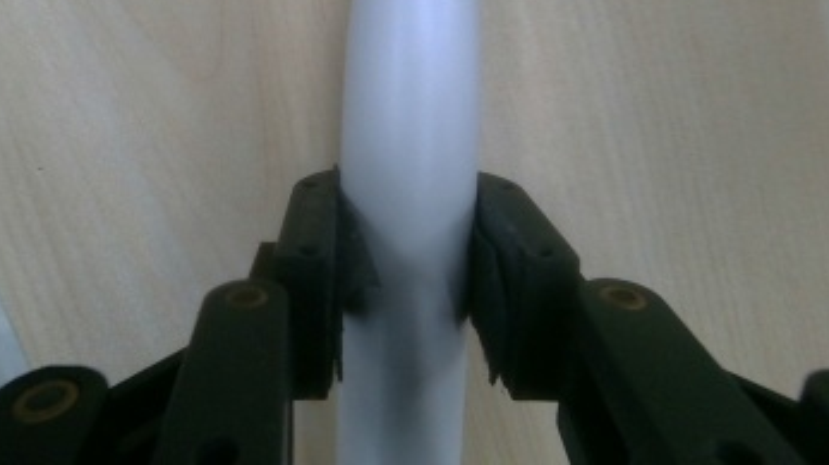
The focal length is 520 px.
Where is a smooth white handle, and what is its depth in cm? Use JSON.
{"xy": [410, 130], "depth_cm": 8.2}
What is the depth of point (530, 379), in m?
0.075
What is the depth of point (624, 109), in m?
0.114
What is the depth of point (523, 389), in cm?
7.6
